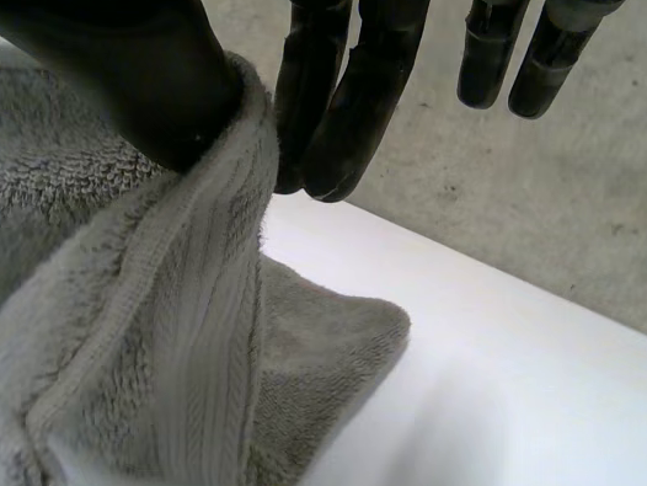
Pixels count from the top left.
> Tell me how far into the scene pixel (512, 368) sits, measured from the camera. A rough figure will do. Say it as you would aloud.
forty-five centimetres
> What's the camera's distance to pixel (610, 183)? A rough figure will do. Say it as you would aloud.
fifty-six centimetres
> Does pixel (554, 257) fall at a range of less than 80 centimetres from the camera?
yes
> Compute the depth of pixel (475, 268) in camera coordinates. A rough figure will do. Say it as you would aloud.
sixty-one centimetres
